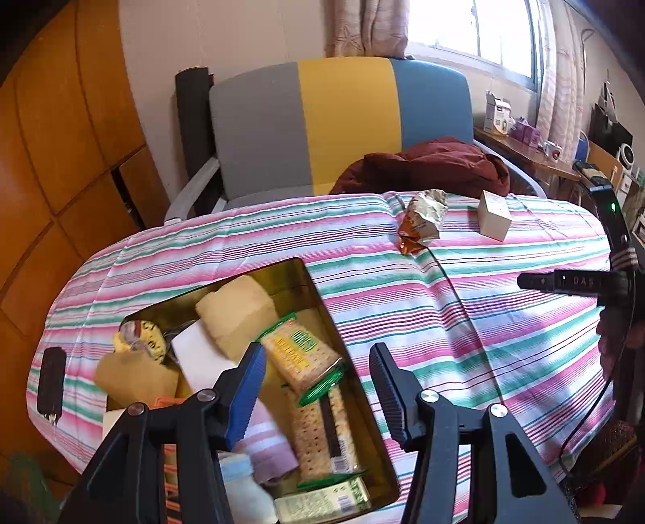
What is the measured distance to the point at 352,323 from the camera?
0.291 m

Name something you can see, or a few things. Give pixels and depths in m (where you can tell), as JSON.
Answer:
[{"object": "small white carton", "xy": [495, 216], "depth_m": 0.358}, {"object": "open box", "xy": [319, 298], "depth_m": 0.283}, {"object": "crumpled snack bag", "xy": [423, 220], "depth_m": 0.348}, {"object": "cluttered desk", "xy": [532, 149]}, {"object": "dark red jacket", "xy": [427, 167], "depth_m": 0.461}]

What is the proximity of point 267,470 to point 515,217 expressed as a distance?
0.676m

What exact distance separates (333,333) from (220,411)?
0.197 m

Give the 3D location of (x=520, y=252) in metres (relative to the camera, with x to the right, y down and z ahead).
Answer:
(0.394, -0.050, 0.361)

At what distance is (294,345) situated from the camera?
0.244 metres

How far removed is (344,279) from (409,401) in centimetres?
27.2

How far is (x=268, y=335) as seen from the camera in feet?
0.842

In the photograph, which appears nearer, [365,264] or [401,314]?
[401,314]

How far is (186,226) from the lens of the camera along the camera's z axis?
1.508ft

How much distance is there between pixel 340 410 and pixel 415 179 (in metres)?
0.480

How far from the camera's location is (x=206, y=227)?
0.450 metres

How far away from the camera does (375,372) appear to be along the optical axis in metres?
0.103

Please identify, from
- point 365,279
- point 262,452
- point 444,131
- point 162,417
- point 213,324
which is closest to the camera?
point 162,417

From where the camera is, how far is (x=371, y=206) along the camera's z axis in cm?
48.1

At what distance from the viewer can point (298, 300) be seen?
0.312 meters

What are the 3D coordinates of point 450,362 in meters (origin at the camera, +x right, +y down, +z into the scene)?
(0.154, 0.098, 0.246)

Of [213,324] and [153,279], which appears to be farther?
[153,279]
